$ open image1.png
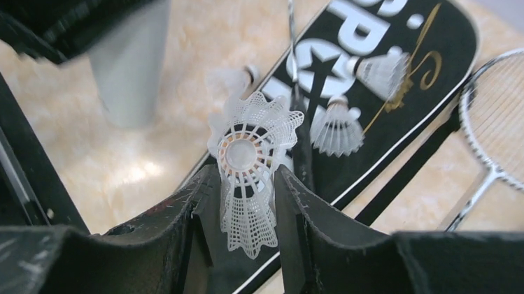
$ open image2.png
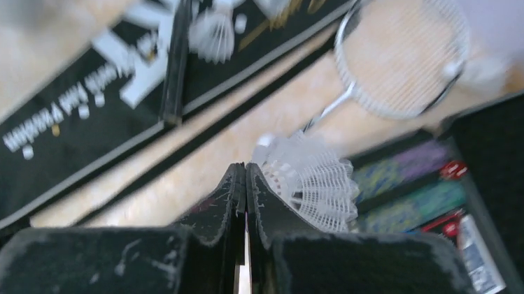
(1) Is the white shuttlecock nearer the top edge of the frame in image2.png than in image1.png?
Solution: yes
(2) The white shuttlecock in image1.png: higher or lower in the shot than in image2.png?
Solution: lower
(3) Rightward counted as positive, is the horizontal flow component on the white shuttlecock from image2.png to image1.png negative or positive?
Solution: positive
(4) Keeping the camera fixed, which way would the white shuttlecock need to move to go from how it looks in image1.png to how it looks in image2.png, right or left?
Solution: left
